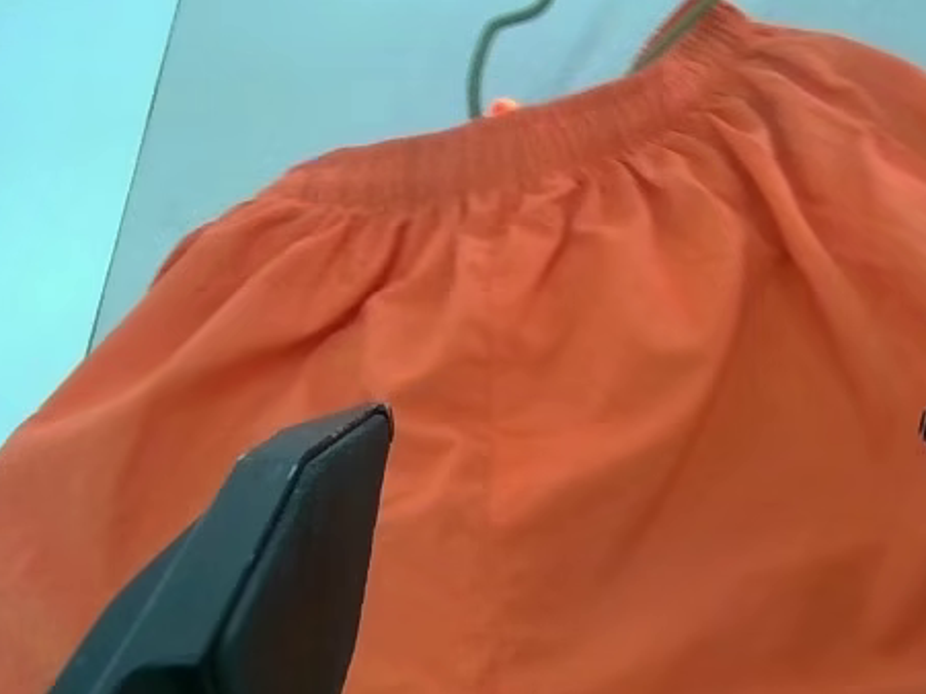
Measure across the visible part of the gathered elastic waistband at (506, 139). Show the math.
True span ≈ 16.7 cm
Edge pixels: (342, 203), (744, 47)
Span in pixels = √((744 − 342)² + (203 − 47)²) = 431 px
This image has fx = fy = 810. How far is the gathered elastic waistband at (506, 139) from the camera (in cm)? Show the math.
Depth = focal length × true span ÷ span in pixels = 810 × 16.7 ÷ 431 = 31.4 cm
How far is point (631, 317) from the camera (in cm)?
25.5
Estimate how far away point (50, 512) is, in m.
0.24
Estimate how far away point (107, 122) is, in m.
0.44
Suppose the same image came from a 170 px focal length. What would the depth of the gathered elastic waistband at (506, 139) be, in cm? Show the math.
Depth = focal length × true span ÷ span in pixels = 170 × 16.7 ÷ 431 = 6.6 cm
